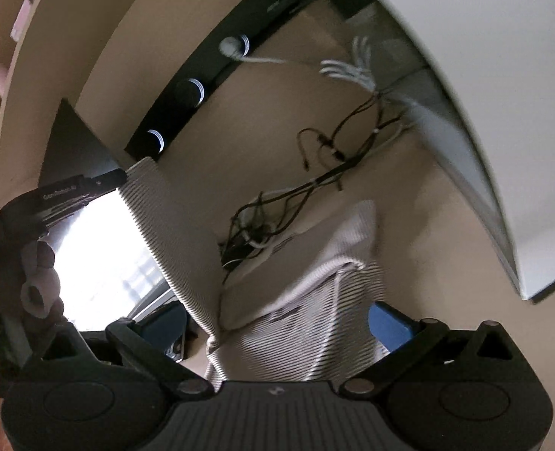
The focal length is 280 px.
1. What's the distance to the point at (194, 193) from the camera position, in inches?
24.2
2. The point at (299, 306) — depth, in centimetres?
33.9
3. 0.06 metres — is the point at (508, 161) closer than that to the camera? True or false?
false
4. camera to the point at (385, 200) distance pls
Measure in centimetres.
37.3
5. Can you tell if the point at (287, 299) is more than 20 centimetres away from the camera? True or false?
true
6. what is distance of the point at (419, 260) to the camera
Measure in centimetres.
25.1
